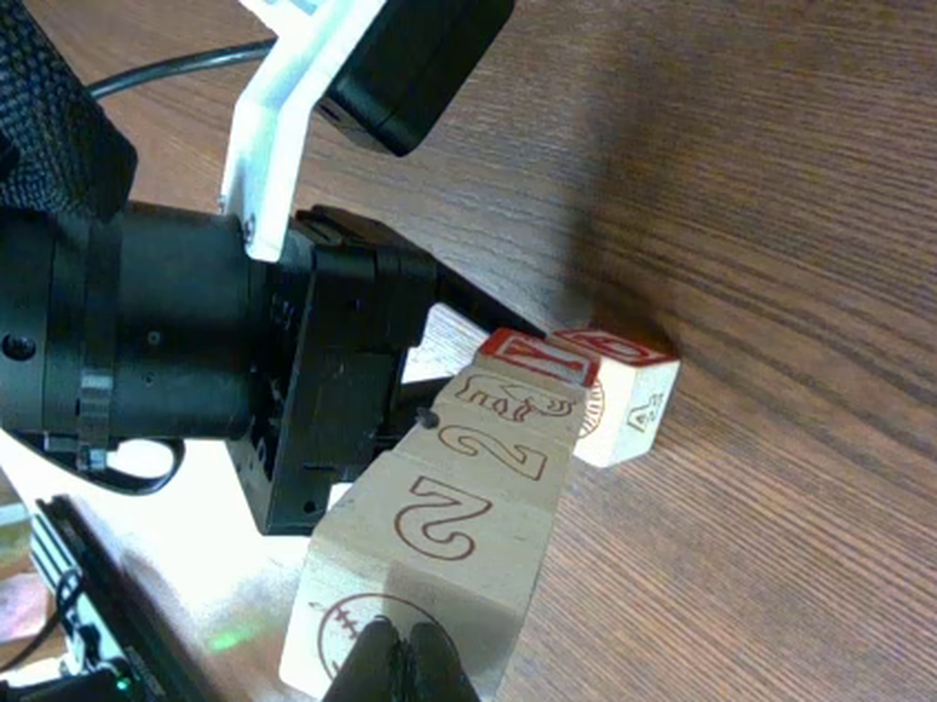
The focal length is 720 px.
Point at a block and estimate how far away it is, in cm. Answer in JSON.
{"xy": [625, 401], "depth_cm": 18.8}
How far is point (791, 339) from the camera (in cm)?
18.9
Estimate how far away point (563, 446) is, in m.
0.137
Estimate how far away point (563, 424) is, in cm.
14.7
